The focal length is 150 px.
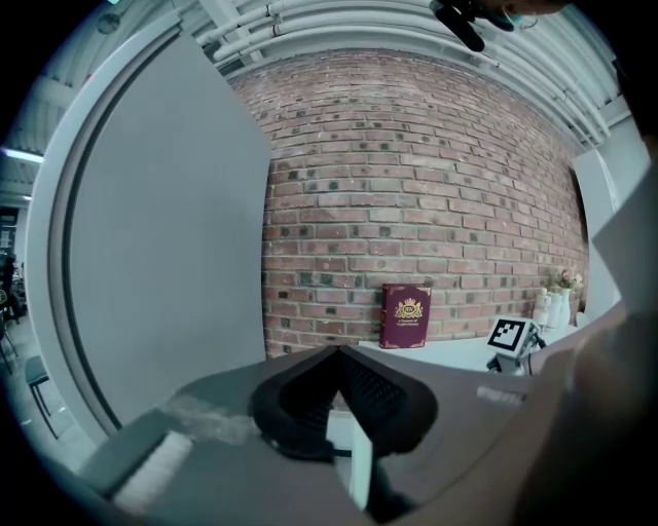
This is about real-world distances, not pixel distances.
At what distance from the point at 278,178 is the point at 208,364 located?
659 mm

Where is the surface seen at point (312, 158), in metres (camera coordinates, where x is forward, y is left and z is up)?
(0.543, 0.081, 0.427)

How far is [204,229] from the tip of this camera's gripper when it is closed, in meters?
0.347

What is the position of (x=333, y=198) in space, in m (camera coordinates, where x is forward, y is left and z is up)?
(0.535, -0.004, 0.243)

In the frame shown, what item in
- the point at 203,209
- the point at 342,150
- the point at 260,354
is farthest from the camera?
the point at 342,150

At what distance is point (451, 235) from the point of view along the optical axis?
0.480m

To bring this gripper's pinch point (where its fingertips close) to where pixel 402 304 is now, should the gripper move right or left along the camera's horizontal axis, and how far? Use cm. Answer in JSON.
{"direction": "right", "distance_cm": 21.5}

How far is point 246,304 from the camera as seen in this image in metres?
0.424

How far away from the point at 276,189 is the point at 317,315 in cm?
52.1

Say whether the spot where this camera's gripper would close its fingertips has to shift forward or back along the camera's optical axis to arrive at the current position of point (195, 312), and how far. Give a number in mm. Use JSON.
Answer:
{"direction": "forward", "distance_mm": 139}

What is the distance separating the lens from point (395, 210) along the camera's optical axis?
506 mm

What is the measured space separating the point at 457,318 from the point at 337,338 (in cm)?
46.4

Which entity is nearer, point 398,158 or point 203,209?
point 203,209

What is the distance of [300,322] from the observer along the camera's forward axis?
0.558m

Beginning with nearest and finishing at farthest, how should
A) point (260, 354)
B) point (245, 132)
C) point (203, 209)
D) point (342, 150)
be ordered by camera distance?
point (203, 209), point (245, 132), point (260, 354), point (342, 150)

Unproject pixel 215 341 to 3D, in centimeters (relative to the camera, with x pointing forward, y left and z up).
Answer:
(29.3, 27.7, -18.0)

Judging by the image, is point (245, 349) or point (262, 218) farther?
point (262, 218)

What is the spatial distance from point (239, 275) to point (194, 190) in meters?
0.242

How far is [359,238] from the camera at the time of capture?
0.528 metres

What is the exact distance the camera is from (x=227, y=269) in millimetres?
349

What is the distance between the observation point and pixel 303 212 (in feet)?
1.809

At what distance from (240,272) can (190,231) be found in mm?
184

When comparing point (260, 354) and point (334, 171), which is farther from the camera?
point (334, 171)

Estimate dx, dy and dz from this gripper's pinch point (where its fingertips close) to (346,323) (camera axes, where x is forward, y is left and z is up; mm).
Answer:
(426, -44, -154)

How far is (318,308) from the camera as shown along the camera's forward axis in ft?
1.802

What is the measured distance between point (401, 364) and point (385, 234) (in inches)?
19.36

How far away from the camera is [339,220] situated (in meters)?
0.534
